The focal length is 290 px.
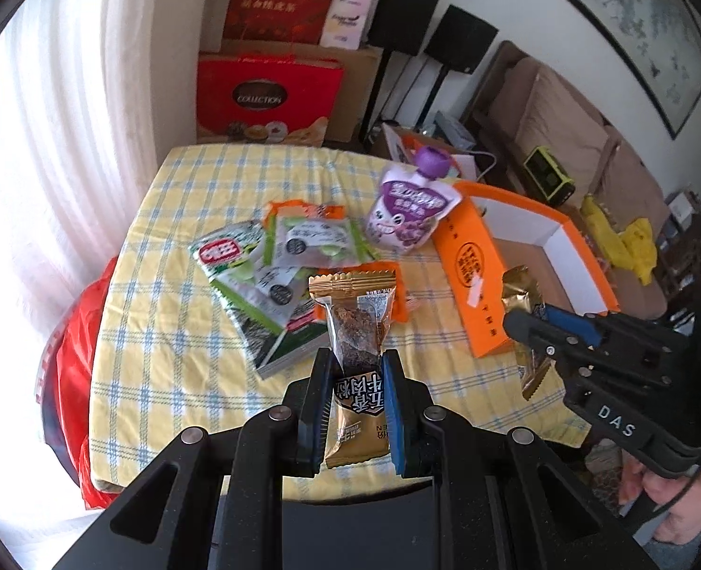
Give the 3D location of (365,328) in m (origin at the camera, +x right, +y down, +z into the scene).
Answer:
(0.006, 0.018, 0.121)

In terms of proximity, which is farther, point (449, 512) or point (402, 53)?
point (402, 53)

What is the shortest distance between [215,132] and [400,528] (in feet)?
2.358

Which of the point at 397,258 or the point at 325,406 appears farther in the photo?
the point at 397,258

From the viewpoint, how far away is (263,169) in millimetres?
323

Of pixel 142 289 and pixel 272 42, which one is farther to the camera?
pixel 272 42

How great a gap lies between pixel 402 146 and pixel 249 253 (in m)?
0.655

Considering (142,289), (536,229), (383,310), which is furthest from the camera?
(536,229)

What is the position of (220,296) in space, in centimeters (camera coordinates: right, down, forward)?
(-9.9, 0.8, 20.5)

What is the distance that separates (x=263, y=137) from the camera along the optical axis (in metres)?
0.580

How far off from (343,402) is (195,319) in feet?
0.521

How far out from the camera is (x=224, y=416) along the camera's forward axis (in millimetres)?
177

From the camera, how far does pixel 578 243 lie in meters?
0.339

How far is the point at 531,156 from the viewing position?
61.2cm

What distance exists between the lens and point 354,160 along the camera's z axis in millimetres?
377

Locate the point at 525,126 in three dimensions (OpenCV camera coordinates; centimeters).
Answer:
(60.7, -55.1, 76.8)

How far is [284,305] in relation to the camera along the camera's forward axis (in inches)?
8.18

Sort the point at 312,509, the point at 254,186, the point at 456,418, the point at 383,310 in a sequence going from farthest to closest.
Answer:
the point at 254,186, the point at 312,509, the point at 383,310, the point at 456,418

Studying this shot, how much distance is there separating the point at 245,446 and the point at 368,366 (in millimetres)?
63

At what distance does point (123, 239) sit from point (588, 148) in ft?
4.819

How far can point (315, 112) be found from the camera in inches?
21.71

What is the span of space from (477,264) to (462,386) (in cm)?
11.4

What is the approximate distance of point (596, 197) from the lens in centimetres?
94.1
